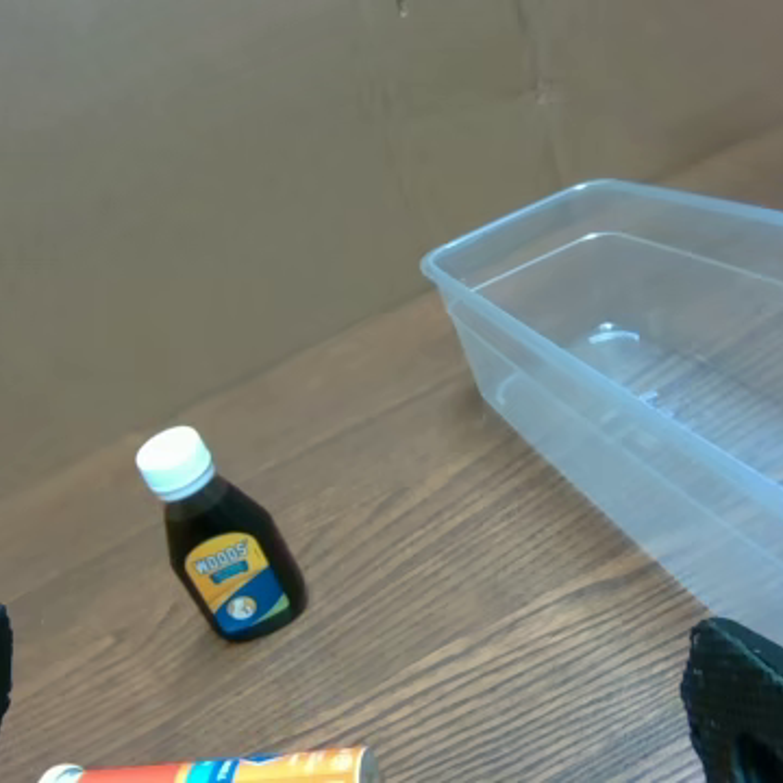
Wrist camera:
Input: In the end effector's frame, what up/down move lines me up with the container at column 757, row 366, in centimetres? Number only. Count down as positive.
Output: 7.8
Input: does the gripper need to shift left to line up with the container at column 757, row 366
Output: no
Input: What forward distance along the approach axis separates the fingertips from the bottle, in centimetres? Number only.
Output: 18.7
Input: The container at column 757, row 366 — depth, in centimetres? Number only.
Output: 37.1
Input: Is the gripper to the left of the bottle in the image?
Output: no
